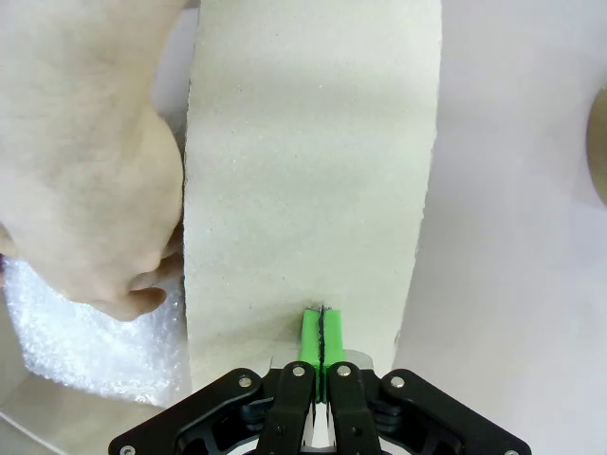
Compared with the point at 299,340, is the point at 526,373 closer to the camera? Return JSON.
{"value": false}
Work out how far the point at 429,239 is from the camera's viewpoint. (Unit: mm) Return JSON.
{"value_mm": 220}
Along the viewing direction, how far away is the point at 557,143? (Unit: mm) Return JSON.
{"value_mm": 191}
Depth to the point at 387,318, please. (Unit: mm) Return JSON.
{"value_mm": 150}
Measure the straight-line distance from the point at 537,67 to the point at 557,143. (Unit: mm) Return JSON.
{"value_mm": 56}
